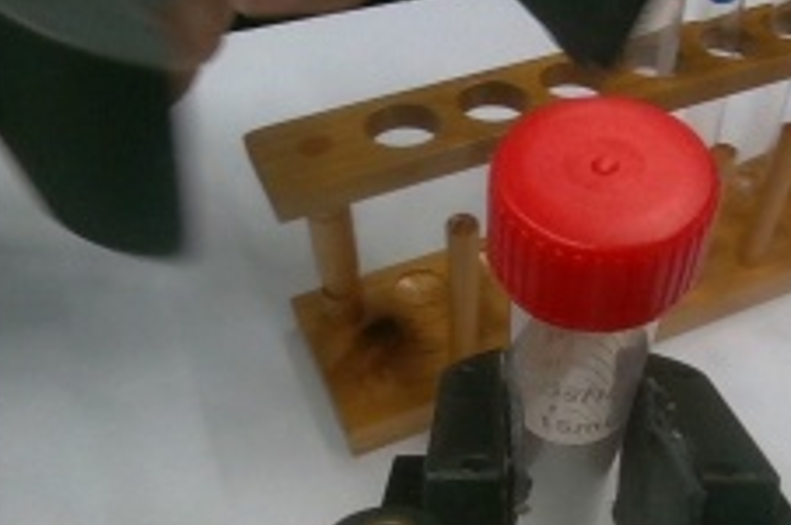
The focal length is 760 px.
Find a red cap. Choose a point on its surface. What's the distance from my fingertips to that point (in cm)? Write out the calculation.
Where the fingertips would meet: at (552, 422), depth: about 11.2 cm
Red cap: at (603, 183), depth: about 6.0 cm
Forward = object depth - fingertip depth = 6.0 - 11.2 = -5.2 cm
Right of the fingertips: about 0.0 cm
Down from the fingertips: about -2.2 cm
Distance = sqrt(forward^2 + right^2 + down^2) = sqrt((-5.2)^2 + 0.0^2 + (-2.2)^2) = 5.6 cm
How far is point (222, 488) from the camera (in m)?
0.245
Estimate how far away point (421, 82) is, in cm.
40.5
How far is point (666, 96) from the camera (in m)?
0.242
